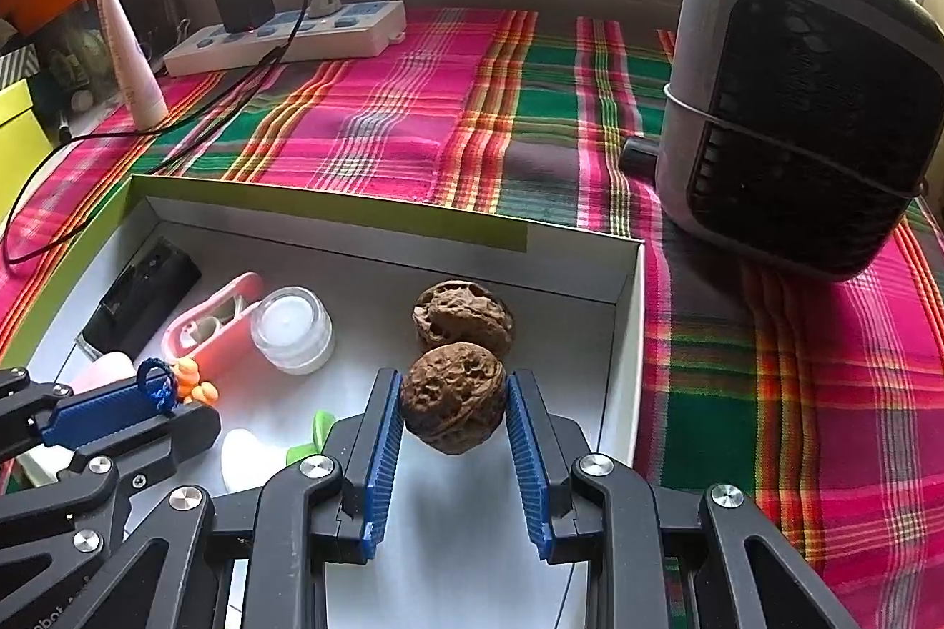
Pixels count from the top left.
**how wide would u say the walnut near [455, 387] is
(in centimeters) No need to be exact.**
3

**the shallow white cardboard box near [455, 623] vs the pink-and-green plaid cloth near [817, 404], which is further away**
pink-and-green plaid cloth

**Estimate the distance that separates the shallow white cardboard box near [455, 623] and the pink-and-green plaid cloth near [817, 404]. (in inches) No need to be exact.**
6

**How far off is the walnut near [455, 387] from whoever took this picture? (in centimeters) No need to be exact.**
11

